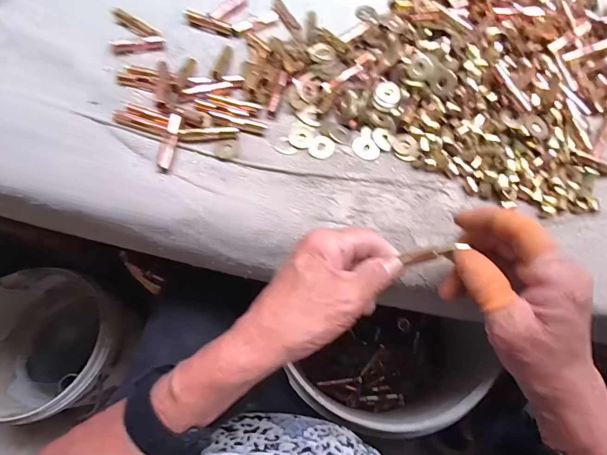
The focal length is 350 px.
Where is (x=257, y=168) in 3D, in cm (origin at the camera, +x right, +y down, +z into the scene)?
(-3.8, -5.1, 31.0)

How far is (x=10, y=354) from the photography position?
699 millimetres

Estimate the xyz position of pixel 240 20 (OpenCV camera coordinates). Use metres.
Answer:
(-0.062, -0.212, 0.374)

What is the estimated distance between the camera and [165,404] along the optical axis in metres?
0.214

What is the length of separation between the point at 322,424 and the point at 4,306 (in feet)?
2.101

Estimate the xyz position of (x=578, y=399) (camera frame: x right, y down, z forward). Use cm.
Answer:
(15.9, 10.0, 18.9)

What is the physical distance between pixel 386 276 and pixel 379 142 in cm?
13.5

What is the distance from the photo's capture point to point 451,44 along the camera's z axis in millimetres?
321

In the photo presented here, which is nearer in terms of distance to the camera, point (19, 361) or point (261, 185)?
point (261, 185)

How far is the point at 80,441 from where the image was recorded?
0.225 m

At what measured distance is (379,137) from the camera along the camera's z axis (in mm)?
314

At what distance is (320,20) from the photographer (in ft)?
1.241

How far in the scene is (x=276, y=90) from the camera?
0.333m

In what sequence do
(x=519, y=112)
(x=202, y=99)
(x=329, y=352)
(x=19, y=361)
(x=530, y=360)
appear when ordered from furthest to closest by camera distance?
(x=19, y=361) → (x=329, y=352) → (x=202, y=99) → (x=519, y=112) → (x=530, y=360)

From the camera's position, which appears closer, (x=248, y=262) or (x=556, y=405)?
(x=556, y=405)

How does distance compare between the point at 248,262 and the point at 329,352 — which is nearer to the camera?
the point at 248,262

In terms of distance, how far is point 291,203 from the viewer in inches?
11.55

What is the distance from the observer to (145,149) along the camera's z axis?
312 millimetres

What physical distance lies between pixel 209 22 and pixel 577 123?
0.364 meters

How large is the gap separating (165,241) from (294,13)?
273 mm

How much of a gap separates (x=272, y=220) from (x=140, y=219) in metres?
0.110

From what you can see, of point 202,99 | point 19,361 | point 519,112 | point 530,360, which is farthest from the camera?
point 19,361

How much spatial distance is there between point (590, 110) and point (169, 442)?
0.444 meters
